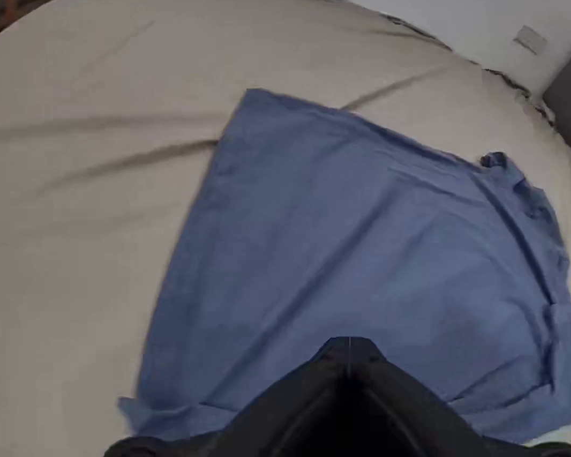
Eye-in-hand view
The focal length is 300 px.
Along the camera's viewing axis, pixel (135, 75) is 0.408 m out.
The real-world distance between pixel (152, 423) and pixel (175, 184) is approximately 0.231 m.
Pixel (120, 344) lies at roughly 0.224 m from the camera.
